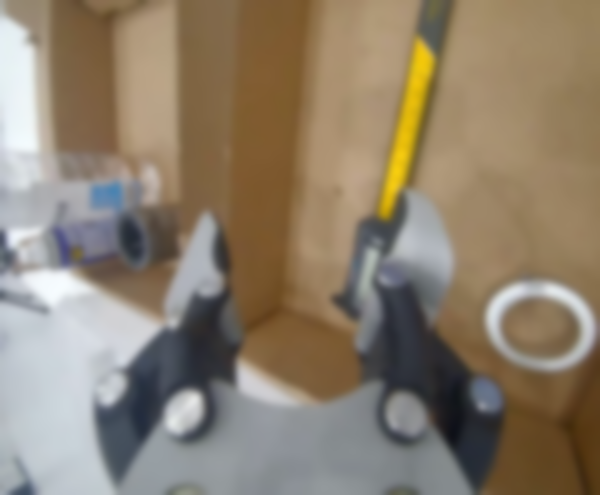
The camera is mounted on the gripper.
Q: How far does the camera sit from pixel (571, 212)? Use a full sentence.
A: Measured from the camera, pixel (571, 212) is 139 mm away.
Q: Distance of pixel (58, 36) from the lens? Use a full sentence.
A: Pixel (58, 36) lies at roughly 267 mm from the camera.
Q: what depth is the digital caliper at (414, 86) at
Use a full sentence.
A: The distance from the camera to the digital caliper at (414, 86) comes out to 155 mm.
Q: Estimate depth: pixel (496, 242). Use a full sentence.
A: Pixel (496, 242) is at a depth of 160 mm.
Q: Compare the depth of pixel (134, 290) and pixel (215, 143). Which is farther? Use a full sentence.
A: Between pixel (134, 290) and pixel (215, 143), the object deeper in the scene is pixel (134, 290).
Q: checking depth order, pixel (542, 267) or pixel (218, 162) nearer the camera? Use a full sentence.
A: Of pixel (542, 267) and pixel (218, 162), the one in front from the camera's view is pixel (542, 267).
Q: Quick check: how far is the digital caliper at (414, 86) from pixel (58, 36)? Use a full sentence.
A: Measured in 3D, the distance from the digital caliper at (414, 86) to pixel (58, 36) is 364 mm.
